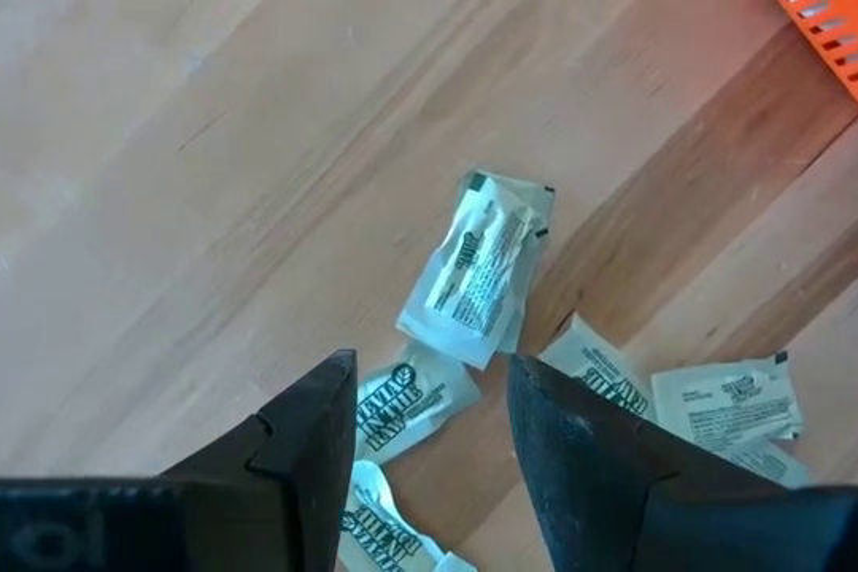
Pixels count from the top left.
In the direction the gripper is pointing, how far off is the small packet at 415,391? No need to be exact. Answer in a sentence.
Moving straight along its axis, the tool tip reaches the level of the small packet at 415,391 after 7 cm.
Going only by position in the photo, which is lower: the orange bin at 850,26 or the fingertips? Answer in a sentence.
The fingertips are lower in the photo.
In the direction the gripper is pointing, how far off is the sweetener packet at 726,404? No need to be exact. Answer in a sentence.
Moving straight along its axis, the tool tip reaches the level of the sweetener packet at 726,404 after 6 cm.
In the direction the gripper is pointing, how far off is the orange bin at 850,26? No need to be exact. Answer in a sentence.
Moving straight along its axis, the tool tip reaches the level of the orange bin at 850,26 after 8 cm.
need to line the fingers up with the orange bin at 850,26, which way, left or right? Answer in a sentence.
With the gripper as reference, the orange bin at 850,26 sits to the right.
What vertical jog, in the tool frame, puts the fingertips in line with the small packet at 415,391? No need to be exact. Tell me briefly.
You'd move 4 cm down.
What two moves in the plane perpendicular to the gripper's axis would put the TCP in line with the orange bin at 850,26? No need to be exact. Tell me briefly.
You'd move 13 cm right and 8 cm up.
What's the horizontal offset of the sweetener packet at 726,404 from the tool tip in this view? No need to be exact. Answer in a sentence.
Taken left-right from the claw, the sweetener packet at 726,404 is located 11 cm right.
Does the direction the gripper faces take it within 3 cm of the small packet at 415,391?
no
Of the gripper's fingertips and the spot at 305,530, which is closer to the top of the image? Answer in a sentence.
The gripper's fingertips are closer to the top edge than the spot at 305,530.
